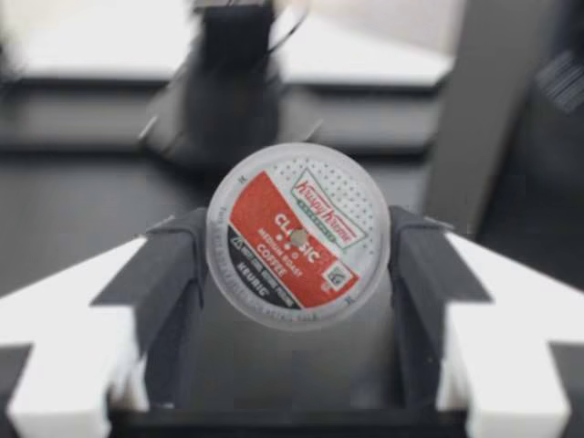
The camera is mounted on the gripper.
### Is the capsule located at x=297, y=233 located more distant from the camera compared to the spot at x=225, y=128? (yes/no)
no

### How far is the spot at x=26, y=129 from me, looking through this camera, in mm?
713

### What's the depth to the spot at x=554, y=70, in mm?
307

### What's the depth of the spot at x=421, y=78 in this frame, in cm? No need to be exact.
87

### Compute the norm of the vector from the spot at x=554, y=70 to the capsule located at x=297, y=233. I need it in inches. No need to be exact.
10

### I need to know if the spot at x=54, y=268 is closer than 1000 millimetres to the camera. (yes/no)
yes

